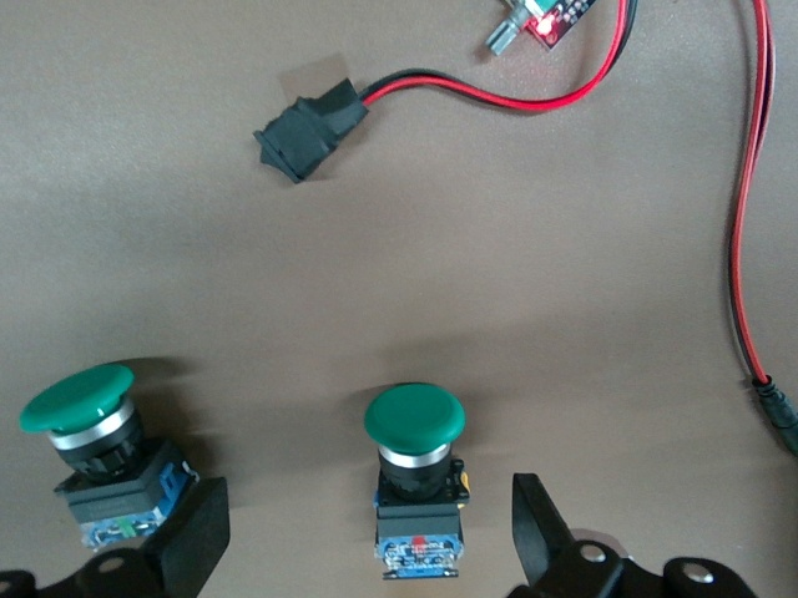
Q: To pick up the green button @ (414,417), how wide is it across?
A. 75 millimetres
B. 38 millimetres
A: B
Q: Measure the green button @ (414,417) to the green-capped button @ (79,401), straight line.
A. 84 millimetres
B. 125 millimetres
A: B
